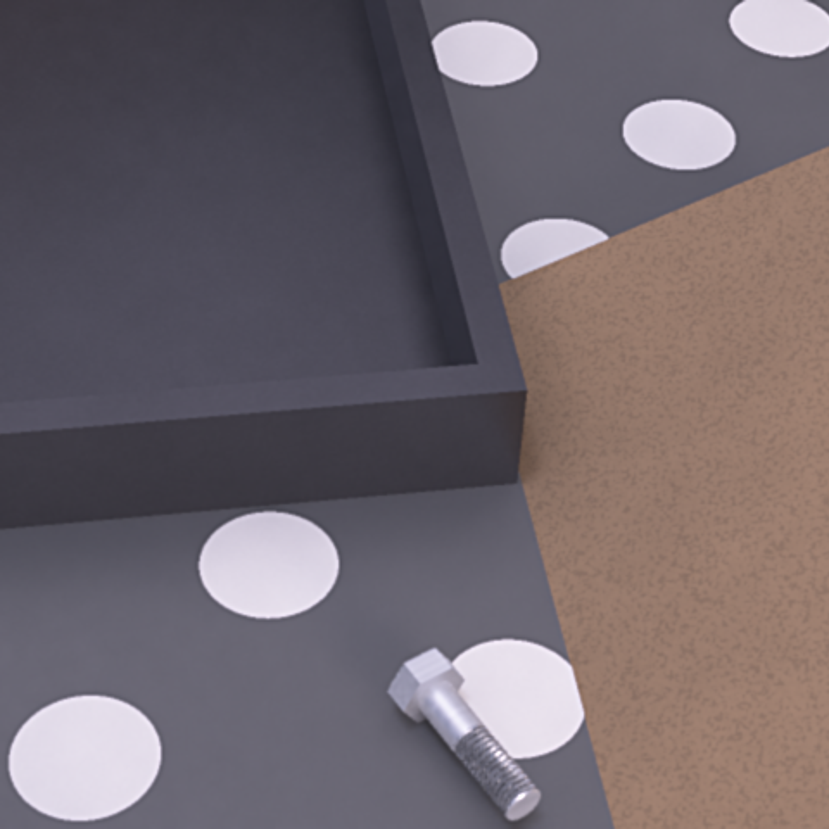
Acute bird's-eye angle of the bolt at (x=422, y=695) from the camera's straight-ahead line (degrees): 36°
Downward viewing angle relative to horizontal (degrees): 45°
